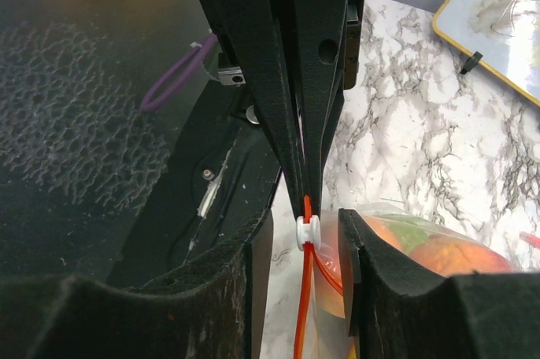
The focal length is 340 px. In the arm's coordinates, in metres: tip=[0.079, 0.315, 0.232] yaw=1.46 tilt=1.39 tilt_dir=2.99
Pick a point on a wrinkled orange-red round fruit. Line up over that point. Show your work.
Wrinkled orange-red round fruit: at (453, 256)
Going straight down, the gripper lands at: (304, 219)
Offset right in the image ≈ 0.103 m
Offset up in the image ≈ 0.000 m
Image right, in the arm's axes = (cos(yaw), sin(yaw)) = (cos(1.46), sin(1.46)) = (0.111, 0.994)
Image up, in the arm's axes = (-sin(yaw), cos(yaw)) = (-0.994, 0.111)
Move = offset right * image right + offset up * image up = 0.103 * (0.111, 0.994) + 0.000 * (-0.994, 0.111) = (0.011, 0.102) m
Target = tip + move = (0.079, 0.315) + (0.011, 0.102) = (0.090, 0.417) m
Distance to move = sqrt(0.011^2 + 0.102^2) = 0.103 m
Lined up already (within 0.02 m)? 0.103 >= 0.02, so no
